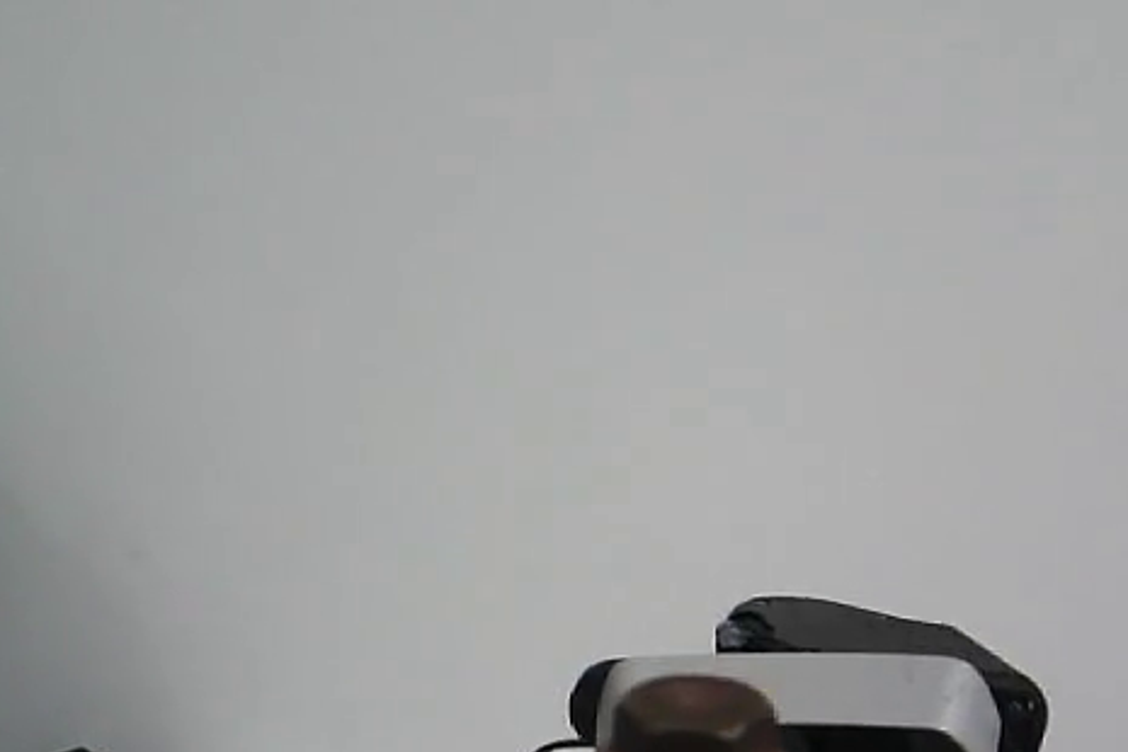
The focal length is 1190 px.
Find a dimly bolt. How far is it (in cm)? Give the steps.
Location: (687, 728)
Edge pixels: (613, 727), (778, 736)
Span in pixels = sqrt((778 - 613)^2 + (736 - 727)^2) = 165 px
True span: about 1.5 cm
Distance = focal length * true span / span in pixels = 1190 * 1.5 / 165 = 10.8 cm
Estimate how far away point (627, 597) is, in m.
0.696
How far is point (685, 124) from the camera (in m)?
0.640
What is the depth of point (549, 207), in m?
0.666
